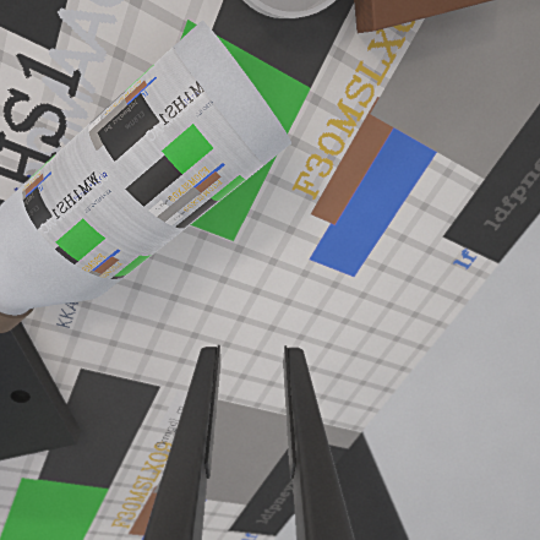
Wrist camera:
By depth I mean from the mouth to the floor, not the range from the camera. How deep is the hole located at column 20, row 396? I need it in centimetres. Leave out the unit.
0.5
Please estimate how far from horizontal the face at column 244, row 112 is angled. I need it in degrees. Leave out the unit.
4
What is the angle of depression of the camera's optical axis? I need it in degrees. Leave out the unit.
58
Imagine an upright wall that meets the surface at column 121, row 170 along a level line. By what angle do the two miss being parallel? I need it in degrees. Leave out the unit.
70
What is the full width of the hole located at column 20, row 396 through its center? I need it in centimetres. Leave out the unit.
1.2
